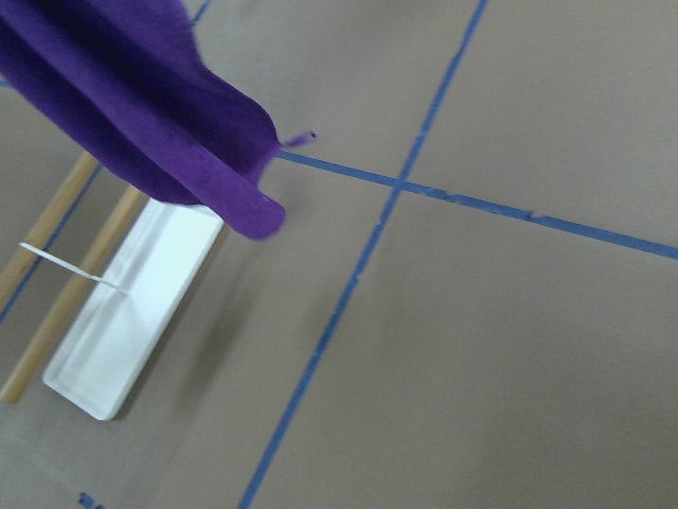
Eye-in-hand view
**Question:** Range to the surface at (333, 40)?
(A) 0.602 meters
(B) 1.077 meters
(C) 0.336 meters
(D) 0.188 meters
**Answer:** A

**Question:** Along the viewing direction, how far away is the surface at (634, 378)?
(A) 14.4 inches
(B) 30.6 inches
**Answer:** A

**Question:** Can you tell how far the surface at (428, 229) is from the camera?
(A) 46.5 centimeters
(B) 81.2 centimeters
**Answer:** A

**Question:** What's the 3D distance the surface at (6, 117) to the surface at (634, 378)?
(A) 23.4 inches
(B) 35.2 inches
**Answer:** B

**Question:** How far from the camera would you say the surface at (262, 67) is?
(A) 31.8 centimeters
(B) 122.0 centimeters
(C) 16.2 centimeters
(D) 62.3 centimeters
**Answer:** D

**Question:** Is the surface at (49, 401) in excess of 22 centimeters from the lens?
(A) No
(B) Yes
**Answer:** B

